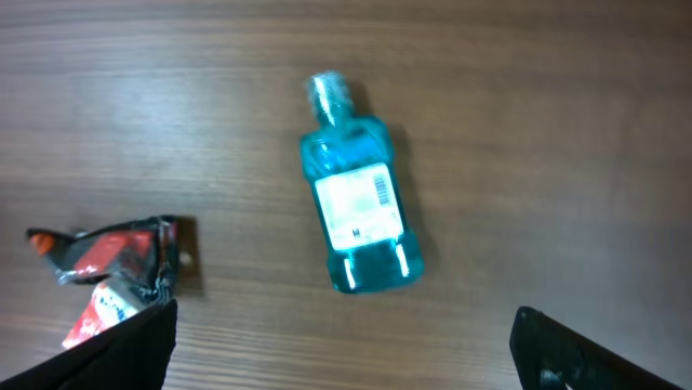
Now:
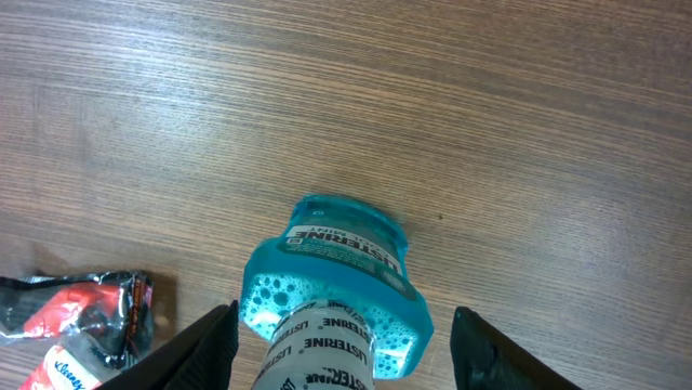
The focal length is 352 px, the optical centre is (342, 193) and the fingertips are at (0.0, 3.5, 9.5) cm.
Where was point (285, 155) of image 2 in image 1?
[273, 100]
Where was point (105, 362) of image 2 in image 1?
[141, 297]
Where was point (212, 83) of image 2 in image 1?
[210, 51]
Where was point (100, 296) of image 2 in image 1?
[134, 239]
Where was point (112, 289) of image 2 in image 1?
[144, 233]
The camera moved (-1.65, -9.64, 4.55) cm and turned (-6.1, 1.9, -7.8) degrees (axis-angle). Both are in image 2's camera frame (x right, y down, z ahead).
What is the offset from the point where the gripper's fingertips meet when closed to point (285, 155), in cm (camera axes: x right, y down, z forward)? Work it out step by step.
Match in image 1: (273, 100)
Lens distortion: small
Corrected for the turn = (273, 100) rotated by (6.1, -1.9, 7.8) degrees = (275, 48)
Shift in y = 48 − 155 = -107 px
Pixels from centre = 48 − 193 = -145 px
Depth = (focal length × move down − pixels from centre × move ahead) / shift = (352 × (-9.64) − (-145) × 4.55) / (-107) = (-3393.28 − (-659.75)) / (-107) = -2733.53 / (-107) = 25.5 cm
Right of the camera = (x − centre x) × depth / focal length = (285 − 342) × 25.5 / 352 = -4.1 cm
Down from the camera = (y − centre y) × depth / focal length = (155 − 193) × 25.5 / 352 = -2.8 cm
Offset = (right, down, depth) − fingertips = (-4.1, -2.8, 25.5) − (0.0, 3.5, 9.5) = (-4.1, -6.3, 16.0) cm
If I closed now, would that point be between the fingertips? no
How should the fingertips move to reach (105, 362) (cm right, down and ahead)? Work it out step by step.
Match in image 1: (141, 297)
Lens distortion: small
Corrected for the turn = (141, 297) rotated by (6.1, -1.9, 7.8) degrees = (120, 230)
Shift in y = 230 − 362 = -132 px
Pixels from centre = 230 − 193 = 37 px
Depth = (focal length × move down − pixels from centre × move ahead) / shift = (352 × (-9.64) − 37 × 4.55) / (-132) = (-3393.28 − 168.35) / (-132) = -3561.63 / (-132) = 27.0 cm
Right of the camera ≈ -18.5 cm
Down from the camera ≈ 13.1 cm
Offset = (right, down, depth) − fingertips = (-18.5, 13.1, 27.0) − (0.0, 3.5, 9.5) = (-18.5, 9.6, 17.5) cm
If I closed now, would that point be between the fingertips? no
